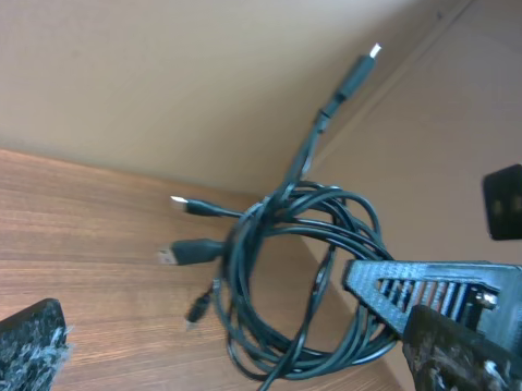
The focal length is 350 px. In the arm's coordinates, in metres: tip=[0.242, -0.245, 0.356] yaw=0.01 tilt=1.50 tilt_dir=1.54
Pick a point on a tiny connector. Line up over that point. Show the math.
Tiny connector: pixel (186, 253)
Where the gripper would land: below the picture
Error right in the picture ≈ 0.011 m
Error up in the picture ≈ 0.104 m
Picture right, in the arm's axes = (cos(yaw), sin(yaw)) = (cos(0.01), sin(0.01)) = (1.000, 0.010)
Picture up, in the arm's axes = (-sin(yaw), cos(yaw)) = (-0.010, 1.000)
Move = error right · picture right + error up · picture up = 0.011 · (1.000, 0.010) + 0.104 · (-0.010, 1.000) = (0.010, 0.104) m
New position = tip + move = (0.242, -0.245) + (0.010, 0.104) = (0.252, -0.141) m
Distance to move = √(0.010² + 0.104²) = 0.104 m
Lined up before moving (within 0.02 m)? 0.104 ≥ 0.02, so no
